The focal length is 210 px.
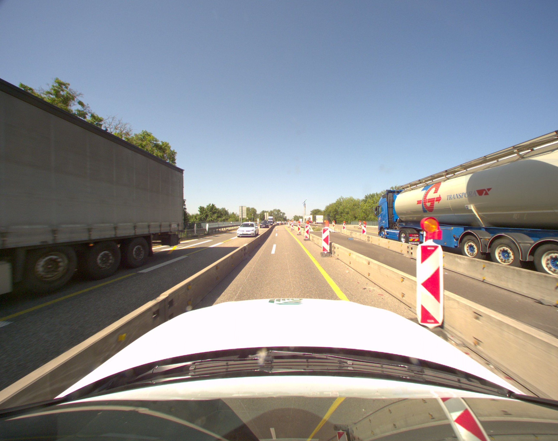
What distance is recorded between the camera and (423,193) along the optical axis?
10.9 meters

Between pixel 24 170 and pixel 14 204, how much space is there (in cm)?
65

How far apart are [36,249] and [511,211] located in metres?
12.6

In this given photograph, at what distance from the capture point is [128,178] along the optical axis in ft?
21.6

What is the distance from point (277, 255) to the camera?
29.9 feet

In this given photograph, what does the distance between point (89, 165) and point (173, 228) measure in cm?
434

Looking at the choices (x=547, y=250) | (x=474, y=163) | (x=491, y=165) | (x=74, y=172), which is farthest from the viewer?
(x=474, y=163)

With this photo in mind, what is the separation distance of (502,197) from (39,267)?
39.3ft

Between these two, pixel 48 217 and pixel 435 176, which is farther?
pixel 435 176

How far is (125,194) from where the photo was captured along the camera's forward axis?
638cm

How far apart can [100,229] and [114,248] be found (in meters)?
0.83

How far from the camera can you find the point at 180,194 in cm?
976

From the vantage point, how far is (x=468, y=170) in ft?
27.2

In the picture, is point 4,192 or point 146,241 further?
point 146,241

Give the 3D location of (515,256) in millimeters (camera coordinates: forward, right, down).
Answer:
(6108, 6801, 1081)

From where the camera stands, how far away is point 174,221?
925 cm

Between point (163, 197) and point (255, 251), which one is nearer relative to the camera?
point (163, 197)

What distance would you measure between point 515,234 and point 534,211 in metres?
0.73

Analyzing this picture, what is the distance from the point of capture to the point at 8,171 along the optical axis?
144 inches

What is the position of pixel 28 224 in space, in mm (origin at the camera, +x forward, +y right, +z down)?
(3969, -4828, 92)

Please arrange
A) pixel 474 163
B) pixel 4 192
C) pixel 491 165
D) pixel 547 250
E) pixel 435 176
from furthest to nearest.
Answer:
1. pixel 435 176
2. pixel 474 163
3. pixel 491 165
4. pixel 547 250
5. pixel 4 192

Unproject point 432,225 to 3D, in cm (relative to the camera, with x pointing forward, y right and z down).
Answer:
(1002, 718, 31)

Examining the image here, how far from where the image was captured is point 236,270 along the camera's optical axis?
6.56 meters
